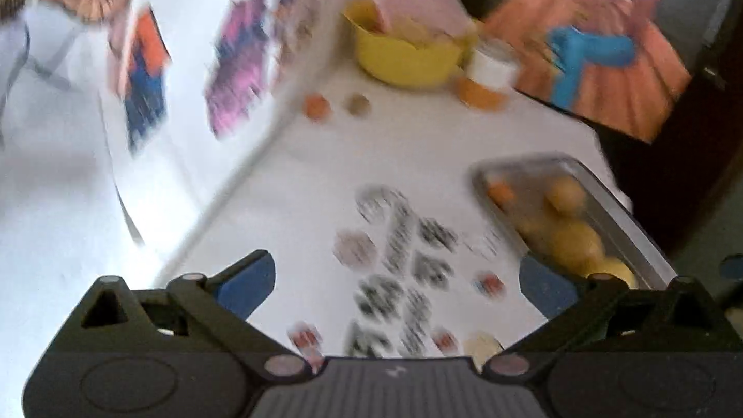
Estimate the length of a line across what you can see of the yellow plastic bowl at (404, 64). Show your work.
Real span ≈ 16.4 cm
Edge pixels: (354, 34), (459, 64)
Apparent span = √((459 − 354)² + (64 − 34)²) = 109 px
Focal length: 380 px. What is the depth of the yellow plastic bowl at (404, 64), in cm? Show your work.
Depth = focal length × real span / apparent span = 380 × 16.4 / 109 = 57.2 cm
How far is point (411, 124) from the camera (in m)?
0.517
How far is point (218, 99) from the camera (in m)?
0.257
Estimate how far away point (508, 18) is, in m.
0.850
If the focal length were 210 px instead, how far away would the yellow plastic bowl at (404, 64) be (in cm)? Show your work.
Depth = focal length × real span / apparent span = 210 × 16.4 / 109 = 31.6 cm
